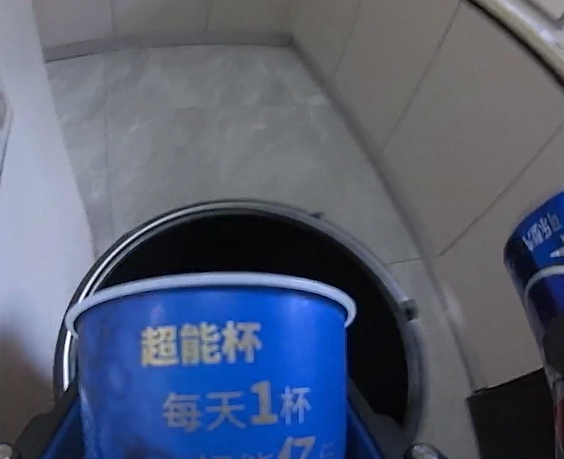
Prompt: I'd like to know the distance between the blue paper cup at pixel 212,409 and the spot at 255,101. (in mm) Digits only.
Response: 1500

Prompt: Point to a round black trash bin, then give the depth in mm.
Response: 387,308, 259 mm

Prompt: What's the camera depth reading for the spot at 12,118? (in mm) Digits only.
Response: 318

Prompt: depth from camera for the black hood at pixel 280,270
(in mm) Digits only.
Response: Black hood not visible.

